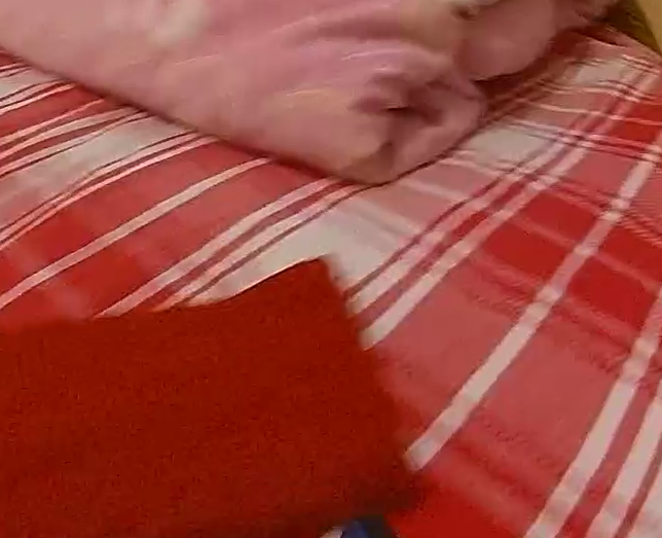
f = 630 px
- Guess how far the spot at (47, 168) is from the lens.
(A) 8.9 cm (B) 32.1 cm (C) 16.9 cm (D) 60.9 cm
- B
- Guess how far the spot at (70, 328) is from the lens.
(A) 21.8 cm (B) 12.5 cm
- A
- Guess how far the spot at (392, 261) is from the lens.
(A) 6.0 cm (B) 12.2 cm (C) 24.8 cm (D) 2.9 cm
- C
- Guess how far the spot at (328, 414) is from the lens.
(A) 10.7 cm (B) 18.2 cm
- B
- Guess how far the spot at (463, 341) is from the lens.
(A) 38.6 cm (B) 21.2 cm
- B
- Guess how far the spot at (155, 6) is from the lens.
(A) 34.7 cm (B) 52.2 cm
- A
- Report the depth value at the spot at (49, 100).
(A) 23.0 cm (B) 39.1 cm
- B
- What's the spatial distance between the spot at (47, 168) and the spot at (155, 6)?
(A) 4.1 cm (B) 12.0 cm (C) 7.0 cm
- B
